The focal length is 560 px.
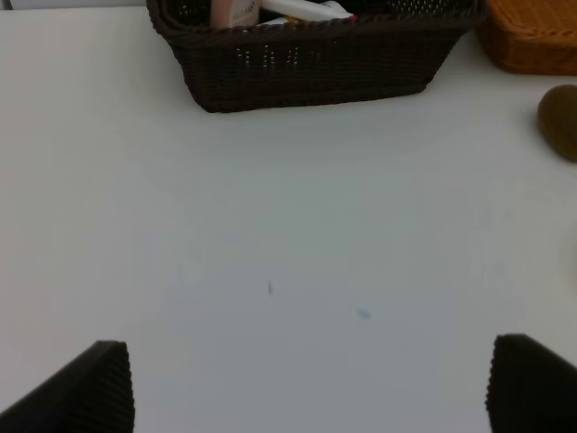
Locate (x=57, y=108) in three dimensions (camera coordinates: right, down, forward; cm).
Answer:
(-21.3, -9.9, 52.6)

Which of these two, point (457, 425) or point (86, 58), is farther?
point (86, 58)

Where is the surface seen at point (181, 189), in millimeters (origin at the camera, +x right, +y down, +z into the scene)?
(-91, -23, 478)

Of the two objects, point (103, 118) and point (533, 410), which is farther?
point (103, 118)

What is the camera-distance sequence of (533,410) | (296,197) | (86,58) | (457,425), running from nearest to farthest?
(533,410) → (457,425) → (296,197) → (86,58)

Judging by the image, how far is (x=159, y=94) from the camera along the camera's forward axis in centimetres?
55.1

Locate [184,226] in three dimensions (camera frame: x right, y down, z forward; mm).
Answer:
(-84, 8, 455)

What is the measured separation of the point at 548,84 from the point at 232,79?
1.161 feet

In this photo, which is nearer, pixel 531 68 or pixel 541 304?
pixel 541 304

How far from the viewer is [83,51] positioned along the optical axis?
0.58m

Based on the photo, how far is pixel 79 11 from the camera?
621 millimetres

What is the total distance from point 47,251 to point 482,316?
33.2 centimetres

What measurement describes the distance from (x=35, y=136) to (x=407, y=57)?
34.2 centimetres

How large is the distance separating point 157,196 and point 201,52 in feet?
0.40

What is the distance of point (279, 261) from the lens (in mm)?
442

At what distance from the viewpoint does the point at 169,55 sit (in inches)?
23.21

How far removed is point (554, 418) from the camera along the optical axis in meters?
0.10

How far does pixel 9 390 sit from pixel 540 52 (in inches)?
22.05

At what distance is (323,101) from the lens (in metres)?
0.55

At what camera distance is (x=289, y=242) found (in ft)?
1.49

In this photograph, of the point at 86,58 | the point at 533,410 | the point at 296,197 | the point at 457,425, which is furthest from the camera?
the point at 86,58

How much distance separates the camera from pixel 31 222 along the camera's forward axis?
17.49 inches

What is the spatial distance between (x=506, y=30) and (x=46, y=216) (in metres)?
0.46
